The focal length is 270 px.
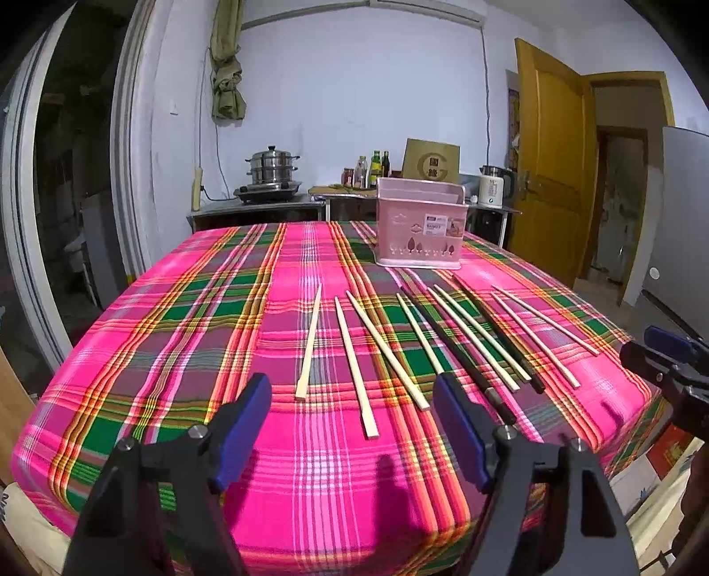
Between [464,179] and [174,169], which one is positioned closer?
[174,169]

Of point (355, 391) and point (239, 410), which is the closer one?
point (239, 410)

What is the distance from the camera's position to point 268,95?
4.320 ft

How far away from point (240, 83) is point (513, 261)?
188.3cm

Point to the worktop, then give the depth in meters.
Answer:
(310, 465), 0.141 meters

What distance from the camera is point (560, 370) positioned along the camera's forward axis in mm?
205

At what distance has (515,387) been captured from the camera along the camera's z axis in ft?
0.62

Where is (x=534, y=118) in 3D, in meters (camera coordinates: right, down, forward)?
(1.123, -1.134, 1.084)

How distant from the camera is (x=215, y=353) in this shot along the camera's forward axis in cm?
22.8

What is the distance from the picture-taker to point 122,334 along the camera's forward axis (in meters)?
0.24

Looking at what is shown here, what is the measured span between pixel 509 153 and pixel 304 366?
2119 millimetres

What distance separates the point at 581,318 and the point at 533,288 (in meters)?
0.10

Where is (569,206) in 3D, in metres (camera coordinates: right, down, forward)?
(1.539, -0.691, 1.363)

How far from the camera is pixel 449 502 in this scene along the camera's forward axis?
0.381 ft

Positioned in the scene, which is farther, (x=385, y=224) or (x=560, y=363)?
(x=385, y=224)

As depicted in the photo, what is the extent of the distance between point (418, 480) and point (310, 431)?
7.6 centimetres

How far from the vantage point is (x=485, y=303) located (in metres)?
0.32

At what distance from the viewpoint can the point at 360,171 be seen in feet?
5.17
